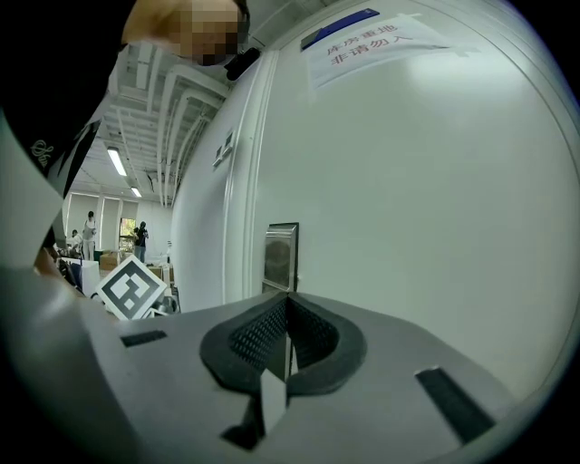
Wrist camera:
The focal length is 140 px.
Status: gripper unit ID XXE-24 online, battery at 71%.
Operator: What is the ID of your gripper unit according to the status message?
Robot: The gripper unit ID is XXE-24.
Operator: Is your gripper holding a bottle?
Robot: No, it isn't.
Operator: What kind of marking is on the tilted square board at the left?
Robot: It has a blocky black-and-white pattern, like a visual tracking marker.
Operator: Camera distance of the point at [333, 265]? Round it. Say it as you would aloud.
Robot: seventeen centimetres
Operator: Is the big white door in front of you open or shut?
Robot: It looks shut.
